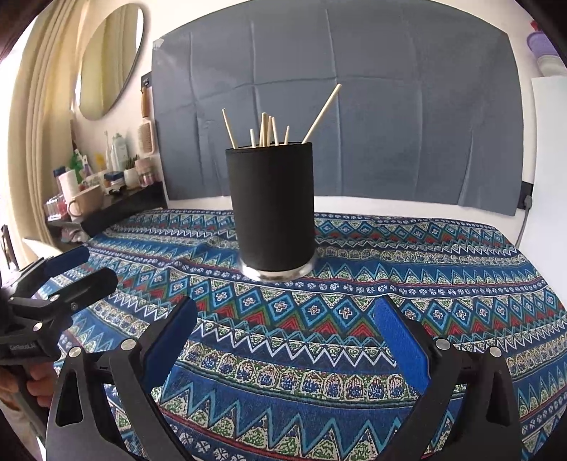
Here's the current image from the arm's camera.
- the spot at pixel column 390, row 91 distance from viewpoint: 16 in
- the chopsticks at pixel column 265, row 129 distance from viewpoint: 12 in
- the spot at pixel column 188, row 265 distance from viewpoint: 12 in
- the spot at pixel column 280, row 60 distance from viewpoint: 17 in
